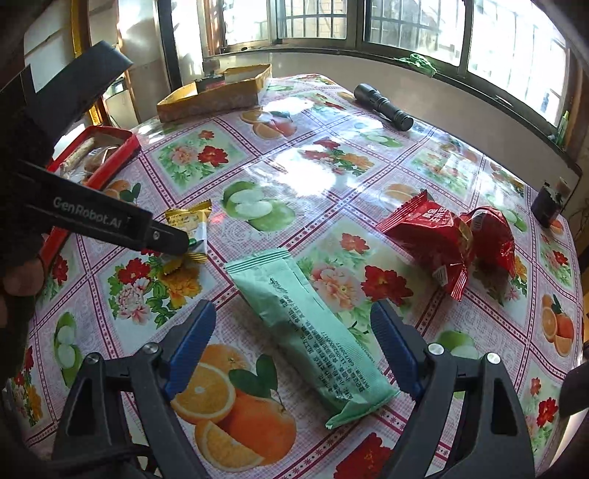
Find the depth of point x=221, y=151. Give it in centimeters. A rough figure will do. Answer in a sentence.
It's 26 centimetres away.
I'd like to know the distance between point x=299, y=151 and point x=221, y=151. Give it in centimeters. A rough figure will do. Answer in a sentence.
My estimate is 10 centimetres.
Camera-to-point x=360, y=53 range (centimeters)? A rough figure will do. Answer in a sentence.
Its depth is about 82 centimetres.
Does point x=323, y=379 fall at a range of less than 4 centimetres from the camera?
nope
